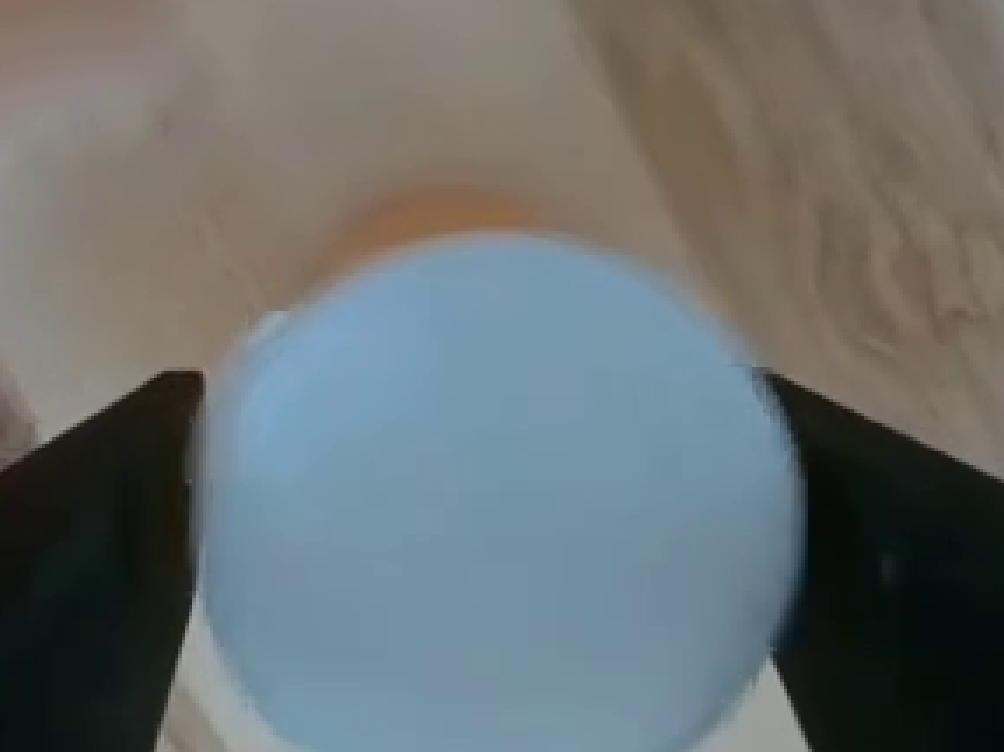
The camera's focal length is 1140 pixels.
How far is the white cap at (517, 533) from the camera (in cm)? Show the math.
True size ≈ 4.6 cm
Endpoints: (210, 393), (770, 649)
Apparent size = √((770 − 210)² + (649 − 393)²) = 616 px
Depth = focal length × true size ÷ apparent size = 1140 × 4.6 ÷ 616 = 8.5 cm
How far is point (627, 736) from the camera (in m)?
0.084
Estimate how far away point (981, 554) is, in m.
0.068
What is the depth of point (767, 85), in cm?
14.4
